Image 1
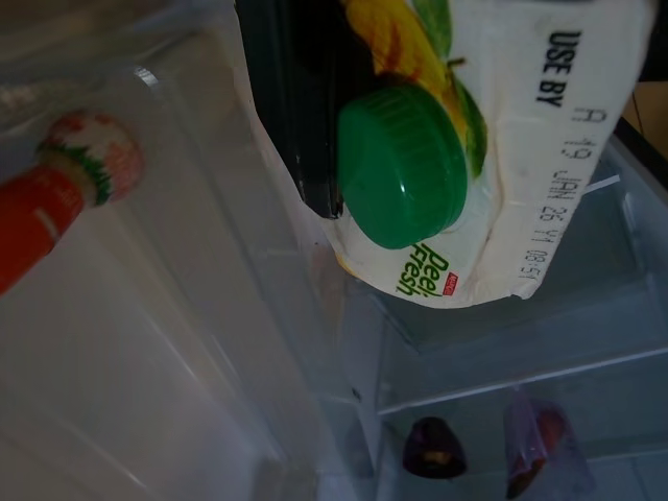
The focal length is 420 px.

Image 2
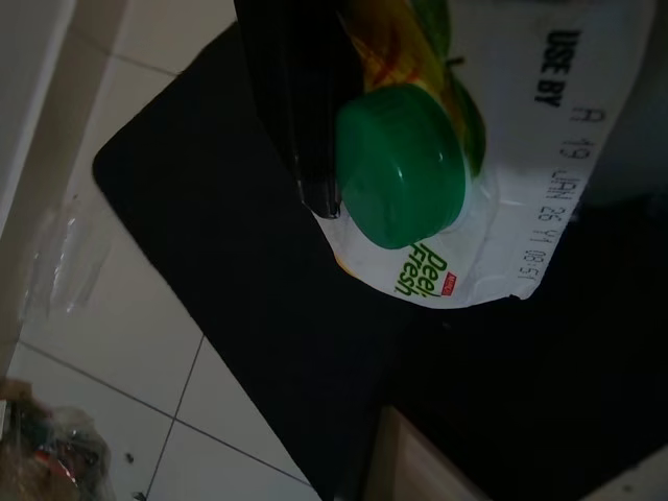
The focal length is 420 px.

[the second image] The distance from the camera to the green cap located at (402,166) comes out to 6.7 cm.
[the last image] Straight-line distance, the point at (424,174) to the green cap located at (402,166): 0.4 cm.
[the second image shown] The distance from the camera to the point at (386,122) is 6.7 cm.
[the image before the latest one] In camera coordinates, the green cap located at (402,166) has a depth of 6.6 cm.
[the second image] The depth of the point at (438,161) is 6.9 cm.
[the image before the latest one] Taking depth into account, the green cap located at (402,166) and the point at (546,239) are 3.0 cm apart.
